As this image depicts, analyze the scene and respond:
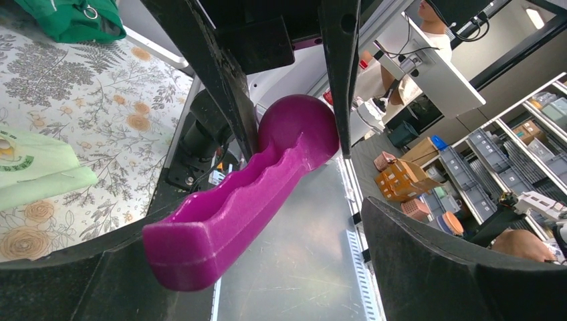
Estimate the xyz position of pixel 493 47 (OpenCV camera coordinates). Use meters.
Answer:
(2.932, -1.629, 3.995)

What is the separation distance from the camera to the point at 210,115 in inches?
18.11

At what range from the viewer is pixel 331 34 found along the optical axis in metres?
0.148

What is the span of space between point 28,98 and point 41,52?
0.113 metres

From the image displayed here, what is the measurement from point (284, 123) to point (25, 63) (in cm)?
49.4

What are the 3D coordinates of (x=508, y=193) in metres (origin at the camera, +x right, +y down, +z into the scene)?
(0.650, 0.087, 0.825)

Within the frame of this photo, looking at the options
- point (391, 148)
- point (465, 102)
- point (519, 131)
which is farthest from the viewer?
point (391, 148)

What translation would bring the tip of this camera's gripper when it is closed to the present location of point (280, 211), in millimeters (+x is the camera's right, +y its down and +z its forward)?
(-7, 83, 461)

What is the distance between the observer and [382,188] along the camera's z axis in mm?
3462

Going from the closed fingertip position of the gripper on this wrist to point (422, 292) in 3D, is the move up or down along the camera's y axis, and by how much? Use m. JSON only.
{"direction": "down", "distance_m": 0.020}

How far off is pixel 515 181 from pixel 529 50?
1876 millimetres

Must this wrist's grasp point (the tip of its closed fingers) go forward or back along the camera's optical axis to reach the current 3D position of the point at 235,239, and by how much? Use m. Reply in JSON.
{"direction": "back", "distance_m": 0.061}

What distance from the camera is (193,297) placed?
386 millimetres

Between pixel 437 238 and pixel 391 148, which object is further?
pixel 391 148

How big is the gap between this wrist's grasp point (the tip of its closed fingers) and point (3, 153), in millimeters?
250

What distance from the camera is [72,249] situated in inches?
3.04

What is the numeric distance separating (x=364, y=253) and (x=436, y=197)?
11.717 ft

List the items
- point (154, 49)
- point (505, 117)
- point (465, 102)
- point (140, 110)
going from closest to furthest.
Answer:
point (140, 110) → point (154, 49) → point (465, 102) → point (505, 117)

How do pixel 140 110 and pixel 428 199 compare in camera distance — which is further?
pixel 428 199

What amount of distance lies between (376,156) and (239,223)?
419.2 cm

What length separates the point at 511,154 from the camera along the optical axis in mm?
3553

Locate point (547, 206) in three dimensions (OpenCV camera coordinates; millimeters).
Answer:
(679, 110, 732)

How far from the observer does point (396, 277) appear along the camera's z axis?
104 millimetres

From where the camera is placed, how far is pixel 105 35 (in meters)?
0.557

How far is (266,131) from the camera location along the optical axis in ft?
0.610

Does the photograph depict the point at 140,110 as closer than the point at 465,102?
Yes

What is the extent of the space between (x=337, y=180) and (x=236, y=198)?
2.594 ft
